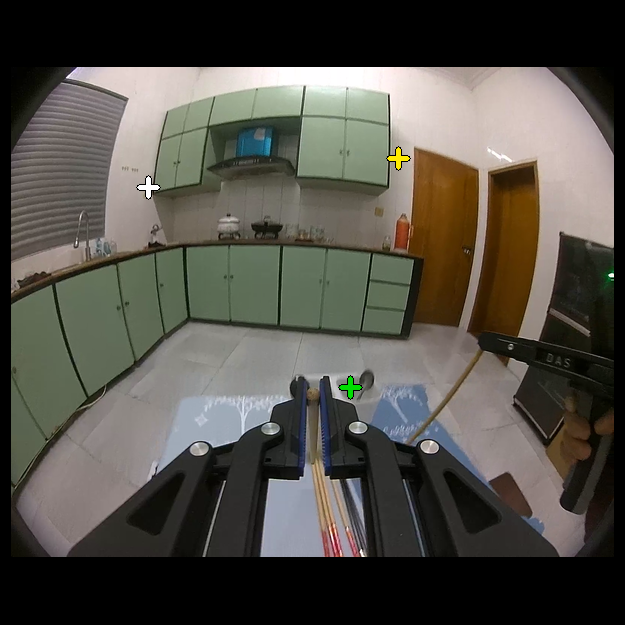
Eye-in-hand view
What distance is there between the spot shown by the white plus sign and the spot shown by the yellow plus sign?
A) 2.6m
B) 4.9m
A) 2.6m
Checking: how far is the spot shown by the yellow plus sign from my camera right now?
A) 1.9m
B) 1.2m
A) 1.9m
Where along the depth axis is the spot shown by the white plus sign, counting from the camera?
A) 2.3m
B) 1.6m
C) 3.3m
B) 1.6m
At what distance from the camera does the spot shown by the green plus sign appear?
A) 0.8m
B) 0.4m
B) 0.4m
